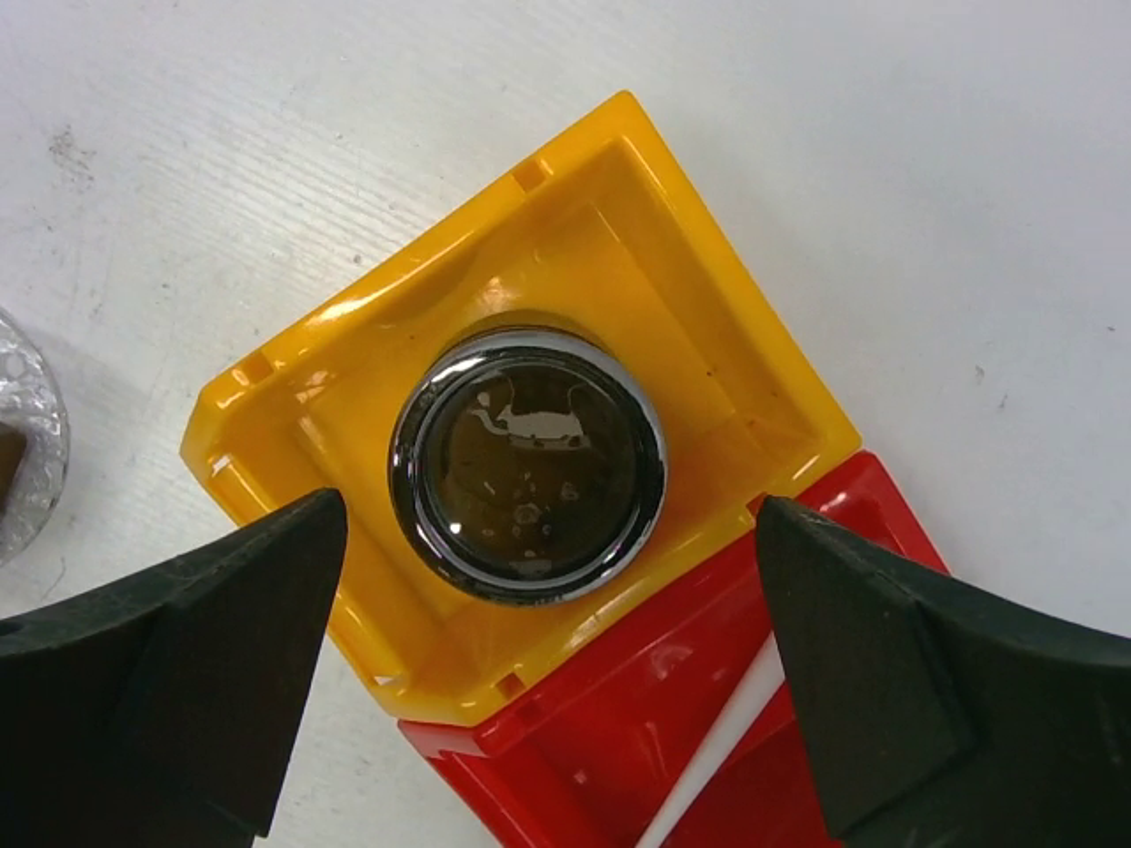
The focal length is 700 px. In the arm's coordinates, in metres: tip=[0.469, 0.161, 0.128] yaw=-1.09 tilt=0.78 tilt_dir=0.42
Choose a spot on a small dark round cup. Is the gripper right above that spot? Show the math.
Small dark round cup: at (527, 454)
Where the gripper would land: (545, 498)
Offset right in the picture ≈ -0.005 m
Offset up in the picture ≈ 0.010 m
Picture right, in the arm's axes = (cos(yaw), sin(yaw)) = (cos(-1.09), sin(-1.09)) = (0.462, -0.887)
Picture up, in the arm's axes = (-sin(yaw), cos(yaw)) = (0.887, 0.462)
Move = offset right × picture right + offset up × picture up = -0.005 × (0.462, -0.887) + 0.010 × (0.887, 0.462) = (0.007, 0.009) m
Target = tip + move = (0.469, 0.161) + (0.007, 0.009) = (0.476, 0.170) m
Distance to move = √(0.007² + 0.009²) = 0.011 m
Lined up (within 0.02 m)? 0.011 < 0.02, so yes
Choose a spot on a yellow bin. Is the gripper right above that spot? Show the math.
Yellow bin: at (594, 239)
Where the gripper would land: (545, 498)
Offset right in the picture ≈ 0.022 m
Offset up in the picture ≈ 0.077 m
Picture right, in the arm's axes = (cos(yaw), sin(yaw)) = (cos(-1.09), sin(-1.09)) = (0.462, -0.887)
Picture up, in the arm's axes = (-sin(yaw), cos(yaw)) = (0.887, 0.462)
Move = offset right × picture right + offset up × picture up = 0.022 × (0.462, -0.887) + 0.077 × (0.887, 0.462) = (0.078, 0.016) m
Target = tip + move = (0.469, 0.161) + (0.078, 0.016) = (0.547, 0.177) m
Distance to move = √(0.078² + 0.016²) = 0.080 m
Lined up (within 0.02 m)? 0.080 ≥ 0.02, so no
